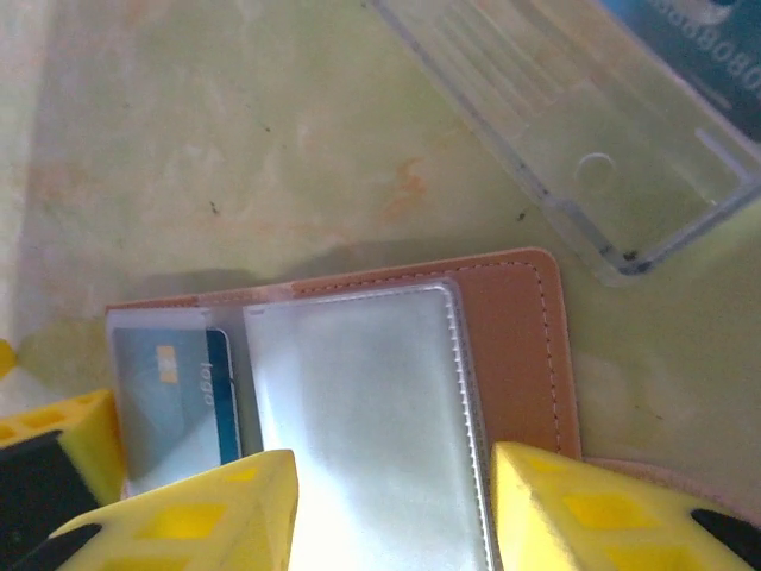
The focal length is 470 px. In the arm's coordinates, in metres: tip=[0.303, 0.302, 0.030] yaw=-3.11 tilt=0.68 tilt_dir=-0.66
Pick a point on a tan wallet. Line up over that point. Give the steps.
Tan wallet: at (511, 294)
Spot straight below the gripper: (432, 440)
Gap right in the image ≈ 0.020 m
Gap up in the image ≈ 0.033 m
Image right, in the arm's axes = (cos(yaw), sin(yaw)) = (cos(-3.11), sin(-3.11)) = (-1.000, -0.032)
Image up, in the arm's axes = (-sin(yaw), cos(yaw)) = (0.032, -1.000)
Move = gap right × image right + gap up × image up = 0.020 × (-1.000, -0.032) + 0.033 × (0.032, -1.000) = (-0.019, -0.034) m
New position = tip + move = (0.303, 0.302) + (-0.019, -0.034) = (0.284, 0.268) m
Length of the move = √((-0.019)² + (-0.034)²) = 0.039 m
Lined up before moving (within 0.02 m)? 0.039 ≥ 0.02, so no
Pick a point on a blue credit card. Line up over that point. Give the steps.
Blue credit card: at (178, 415)
Spot straight below the gripper: (432, 440)
Gap right in the image ≈ -0.083 m
Gap up in the image ≈ -0.003 m
Image right, in the arm's axes = (cos(yaw), sin(yaw)) = (cos(-3.11), sin(-3.11)) = (-1.000, -0.032)
Image up, in the arm's axes = (-sin(yaw), cos(yaw)) = (0.032, -1.000)
Move = gap right × image right + gap up × image up = -0.083 × (-1.000, -0.032) + (-0.003) × (0.032, -1.000) = (0.083, 0.006) m
New position = tip + move = (0.303, 0.302) + (0.083, 0.006) = (0.386, 0.308) m
Length of the move = √(0.083² + 0.006²) = 0.083 m
Lined up before moving (within 0.02 m)? 0.083 ≥ 0.02, so no
